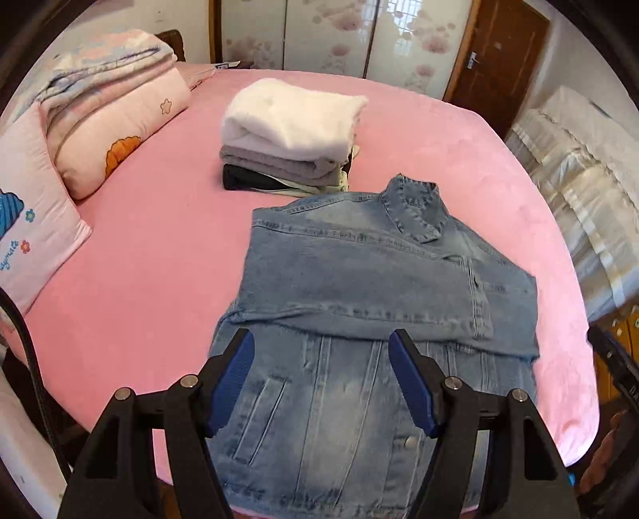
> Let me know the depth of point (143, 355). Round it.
0.27 metres
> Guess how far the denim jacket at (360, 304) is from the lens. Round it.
0.35 metres
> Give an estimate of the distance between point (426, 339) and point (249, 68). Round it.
2.16 metres
